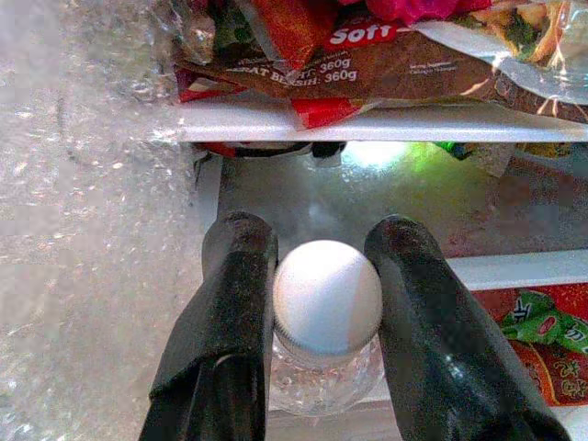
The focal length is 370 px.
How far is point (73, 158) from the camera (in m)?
0.139
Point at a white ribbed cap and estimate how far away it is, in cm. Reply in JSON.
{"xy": [327, 288], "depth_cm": 8.1}
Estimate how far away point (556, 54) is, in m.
0.196
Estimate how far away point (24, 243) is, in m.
0.120
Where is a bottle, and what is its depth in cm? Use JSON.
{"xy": [327, 365], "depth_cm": 8.0}
